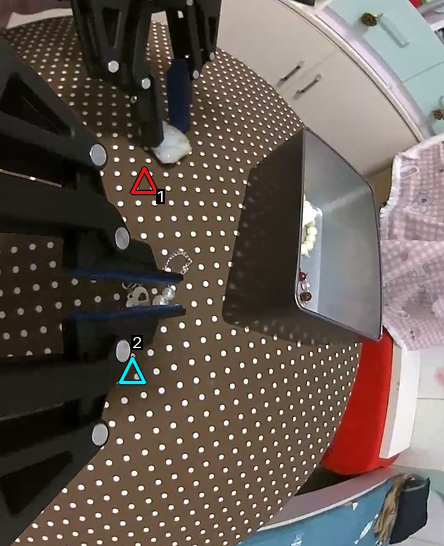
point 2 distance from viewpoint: 14.3 cm
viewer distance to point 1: 17.6 cm
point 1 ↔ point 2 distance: 12.6 cm
